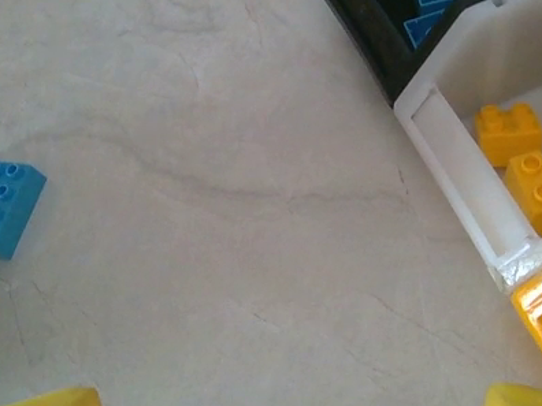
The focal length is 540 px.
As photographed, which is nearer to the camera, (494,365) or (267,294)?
(494,365)

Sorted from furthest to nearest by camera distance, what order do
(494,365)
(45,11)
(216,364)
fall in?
1. (45,11)
2. (216,364)
3. (494,365)

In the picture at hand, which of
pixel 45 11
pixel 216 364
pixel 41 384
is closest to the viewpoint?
pixel 216 364

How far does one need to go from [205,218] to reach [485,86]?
179 mm

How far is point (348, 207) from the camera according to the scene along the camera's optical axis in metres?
0.31

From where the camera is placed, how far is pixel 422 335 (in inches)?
10.61

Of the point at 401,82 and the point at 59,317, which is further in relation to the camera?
the point at 59,317

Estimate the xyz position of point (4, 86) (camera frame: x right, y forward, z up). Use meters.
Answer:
(-0.217, 0.443, 0.095)

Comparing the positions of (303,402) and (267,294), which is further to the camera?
(267,294)

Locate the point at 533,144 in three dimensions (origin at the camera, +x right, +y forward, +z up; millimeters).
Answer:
(139, 281, 31)

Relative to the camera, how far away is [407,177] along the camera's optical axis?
0.31 metres

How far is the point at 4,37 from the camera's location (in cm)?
47.4

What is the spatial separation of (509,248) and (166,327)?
0.19 m

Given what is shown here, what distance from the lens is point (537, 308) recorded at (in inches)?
8.93

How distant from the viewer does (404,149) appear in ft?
1.05

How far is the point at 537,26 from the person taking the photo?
267mm

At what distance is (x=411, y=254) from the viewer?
0.29 meters

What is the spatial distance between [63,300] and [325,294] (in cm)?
16.4

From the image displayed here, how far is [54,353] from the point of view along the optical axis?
0.32 meters

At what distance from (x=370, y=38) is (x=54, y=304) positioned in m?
0.25

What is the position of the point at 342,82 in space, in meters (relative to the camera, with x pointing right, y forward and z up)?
(0.048, 0.357, 0.080)

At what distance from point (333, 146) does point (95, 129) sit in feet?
0.58

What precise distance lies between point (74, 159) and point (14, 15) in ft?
0.63
